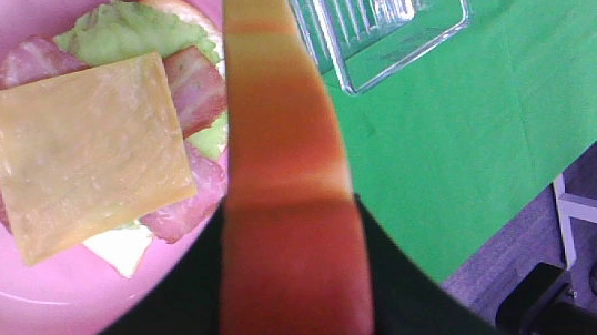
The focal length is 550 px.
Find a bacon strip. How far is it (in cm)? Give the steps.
Position in the image: (195, 82)
Endpoints: (186, 49), (209, 126)
Size in the image = √((209 - 186)² + (126 - 49)²) = 80 px
Real size ≈ 4.4 cm
Distance = focal length · real size / size in the image = 550 · 4.4 / 80 = 30.2 cm
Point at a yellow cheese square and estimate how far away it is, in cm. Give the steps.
Position in the image: (87, 141)
Endpoints: (67, 74), (109, 228)
Size in the image = √((109 - 67)² + (228 - 74)²) = 160 px
Real size ≈ 7.8 cm
Distance = focal length · real size / size in the image = 550 · 7.8 / 160 = 26.8 cm
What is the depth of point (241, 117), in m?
0.097
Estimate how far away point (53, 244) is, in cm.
25.7
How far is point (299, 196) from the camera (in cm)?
8.1
